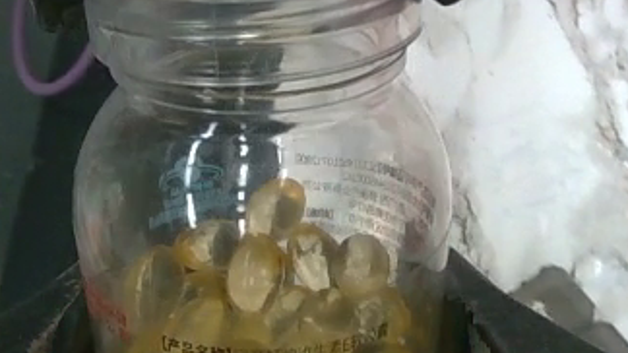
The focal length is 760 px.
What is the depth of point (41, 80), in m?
0.483
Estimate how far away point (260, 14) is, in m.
0.077
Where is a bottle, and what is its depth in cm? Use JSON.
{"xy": [262, 173], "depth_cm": 8.5}
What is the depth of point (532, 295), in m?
0.314
